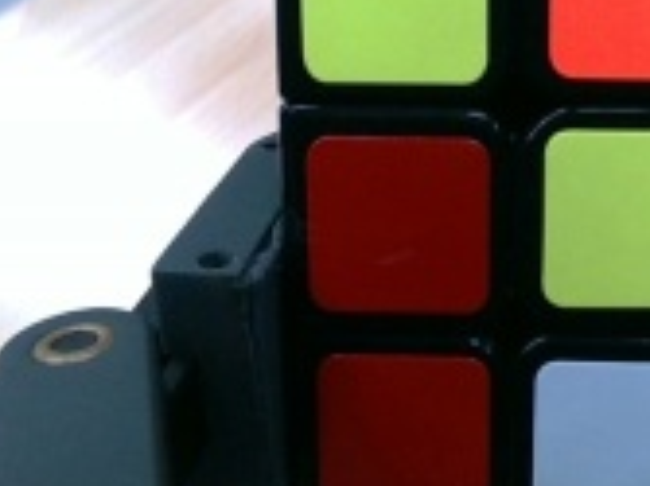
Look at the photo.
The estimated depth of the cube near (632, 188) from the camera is 7.3 cm.
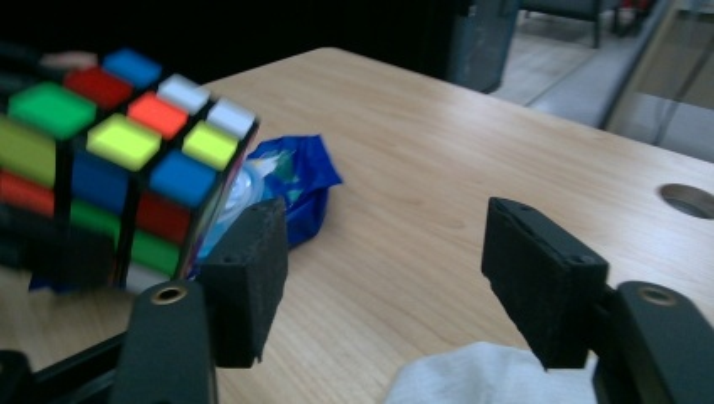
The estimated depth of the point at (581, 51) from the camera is 267.9 cm.
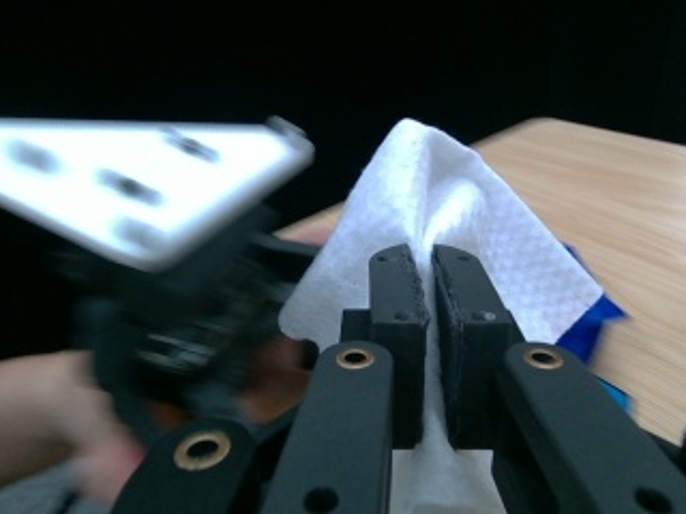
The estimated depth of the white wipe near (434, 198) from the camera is 13.4 cm.
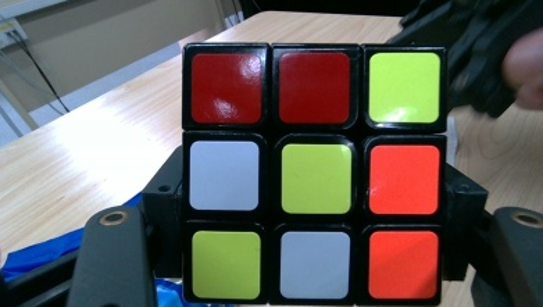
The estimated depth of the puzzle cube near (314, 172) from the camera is 7.0 cm.
